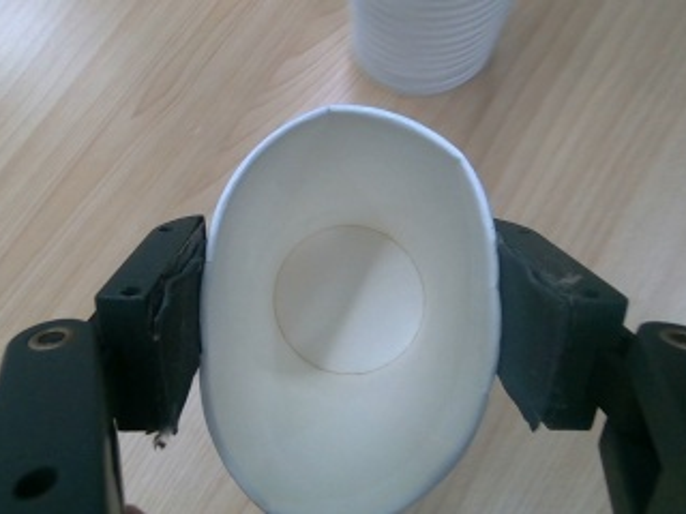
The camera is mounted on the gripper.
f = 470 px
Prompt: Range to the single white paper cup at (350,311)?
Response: Depth: 0.136 m.

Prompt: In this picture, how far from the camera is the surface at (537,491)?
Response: 0.190 m or so.

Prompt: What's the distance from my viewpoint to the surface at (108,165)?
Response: It's roughly 0.237 m from the lens.

